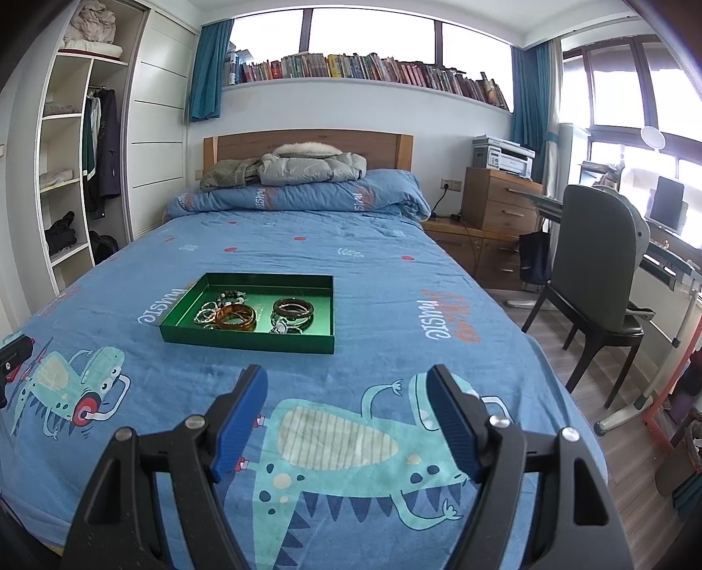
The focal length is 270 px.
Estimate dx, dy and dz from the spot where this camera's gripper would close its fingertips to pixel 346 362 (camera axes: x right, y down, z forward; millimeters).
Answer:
(-3, 63, 259)

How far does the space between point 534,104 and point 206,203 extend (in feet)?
8.33

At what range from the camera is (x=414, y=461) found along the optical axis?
24.8cm

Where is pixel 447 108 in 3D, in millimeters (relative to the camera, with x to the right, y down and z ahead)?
(747, -1402, 1564)

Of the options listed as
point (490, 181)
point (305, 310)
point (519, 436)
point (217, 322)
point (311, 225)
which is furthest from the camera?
point (490, 181)

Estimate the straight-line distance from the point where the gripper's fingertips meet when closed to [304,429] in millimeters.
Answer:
204

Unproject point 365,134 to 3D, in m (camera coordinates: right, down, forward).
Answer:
(0.122, -1.126, 1.645)

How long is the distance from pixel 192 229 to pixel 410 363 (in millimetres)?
1116

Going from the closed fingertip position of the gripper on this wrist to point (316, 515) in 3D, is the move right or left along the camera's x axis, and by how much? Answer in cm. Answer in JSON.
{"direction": "left", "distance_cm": 3.1}

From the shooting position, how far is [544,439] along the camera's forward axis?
0.206 feet

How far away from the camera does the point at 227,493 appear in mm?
197

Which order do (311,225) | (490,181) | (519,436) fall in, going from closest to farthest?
(519,436) < (311,225) < (490,181)

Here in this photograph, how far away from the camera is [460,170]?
1789 mm

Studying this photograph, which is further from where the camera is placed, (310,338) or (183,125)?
(183,125)

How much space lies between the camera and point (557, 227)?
147.0 centimetres

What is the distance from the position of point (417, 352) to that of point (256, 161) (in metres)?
1.57

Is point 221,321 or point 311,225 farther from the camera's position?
point 311,225

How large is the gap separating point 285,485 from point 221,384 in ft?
0.55

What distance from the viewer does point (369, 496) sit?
214 millimetres

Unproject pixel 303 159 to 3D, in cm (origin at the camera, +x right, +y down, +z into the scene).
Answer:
(-25.2, -77.5, 139.1)

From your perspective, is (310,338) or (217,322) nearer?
(310,338)

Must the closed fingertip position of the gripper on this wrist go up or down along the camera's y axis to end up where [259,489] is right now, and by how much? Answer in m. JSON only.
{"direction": "down", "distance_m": 0.160}

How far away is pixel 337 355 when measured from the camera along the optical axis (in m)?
0.40

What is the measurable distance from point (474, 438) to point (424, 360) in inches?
13.45

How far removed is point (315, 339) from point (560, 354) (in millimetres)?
1495

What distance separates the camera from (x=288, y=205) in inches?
54.38

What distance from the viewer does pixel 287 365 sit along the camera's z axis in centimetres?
37.5
